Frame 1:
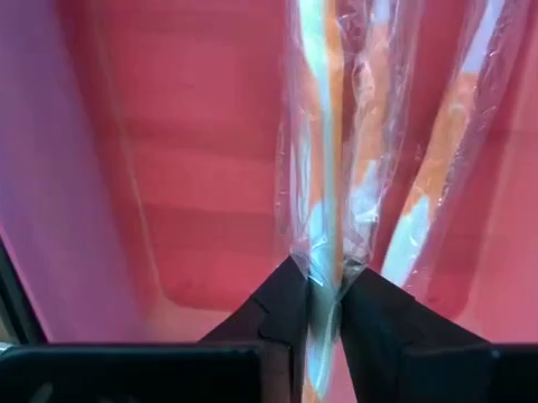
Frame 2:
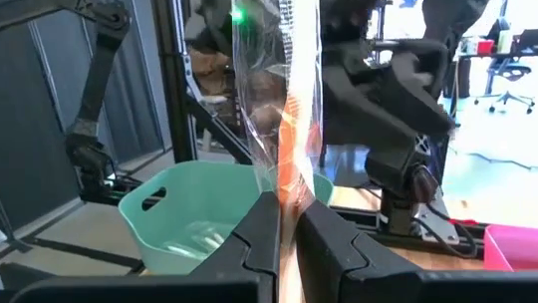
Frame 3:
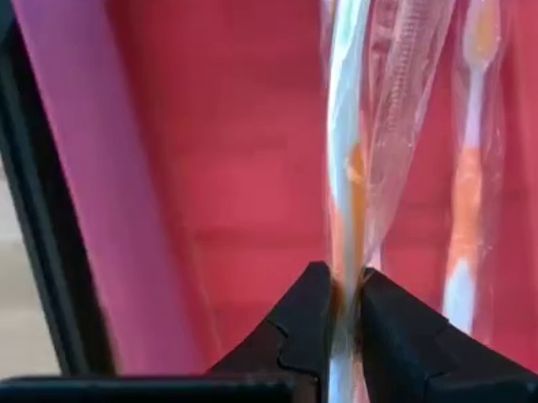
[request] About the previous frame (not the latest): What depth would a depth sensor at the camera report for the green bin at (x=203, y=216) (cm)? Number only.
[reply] 57.9
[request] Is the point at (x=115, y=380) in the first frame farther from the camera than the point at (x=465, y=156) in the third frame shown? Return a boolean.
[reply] False
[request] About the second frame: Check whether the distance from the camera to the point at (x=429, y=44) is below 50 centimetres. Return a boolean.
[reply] True
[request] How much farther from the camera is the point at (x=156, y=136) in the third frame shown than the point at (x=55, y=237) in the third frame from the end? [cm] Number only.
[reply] 7.4
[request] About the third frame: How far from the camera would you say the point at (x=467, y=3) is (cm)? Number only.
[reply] 18.1
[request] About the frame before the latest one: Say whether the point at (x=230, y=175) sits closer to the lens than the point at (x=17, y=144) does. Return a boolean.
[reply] True
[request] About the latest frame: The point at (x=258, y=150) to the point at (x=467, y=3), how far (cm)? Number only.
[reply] 11.3
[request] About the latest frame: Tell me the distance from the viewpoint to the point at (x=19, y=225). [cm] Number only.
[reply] 24.3
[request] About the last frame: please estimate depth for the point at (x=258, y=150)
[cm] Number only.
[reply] 21.6
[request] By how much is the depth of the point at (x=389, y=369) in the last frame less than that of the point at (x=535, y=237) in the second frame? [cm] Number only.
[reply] 35.6
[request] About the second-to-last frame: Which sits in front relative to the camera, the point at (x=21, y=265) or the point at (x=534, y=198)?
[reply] point at (x=21, y=265)
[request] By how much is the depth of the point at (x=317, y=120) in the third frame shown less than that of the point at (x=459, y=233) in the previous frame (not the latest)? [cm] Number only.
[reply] 29.0
